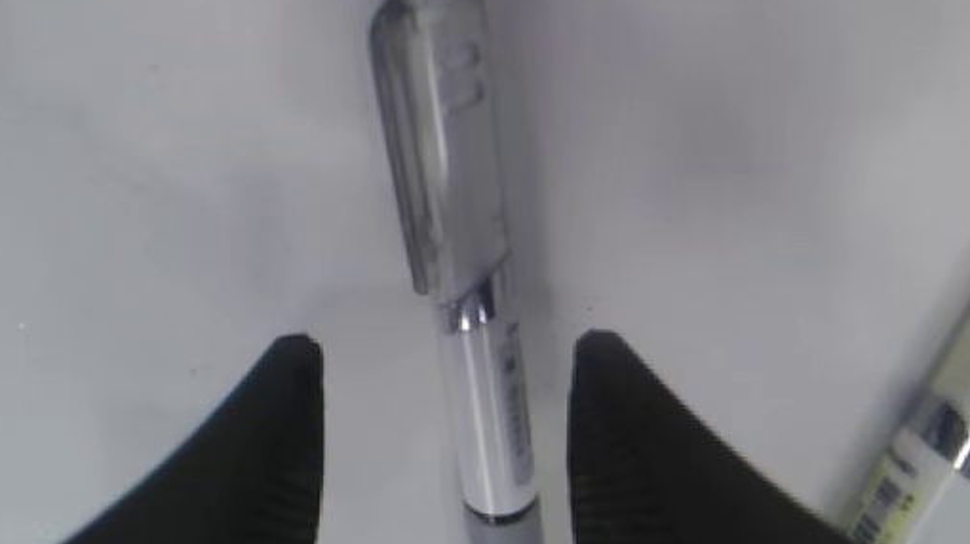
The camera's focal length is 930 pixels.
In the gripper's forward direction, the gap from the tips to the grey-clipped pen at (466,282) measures 14 mm.
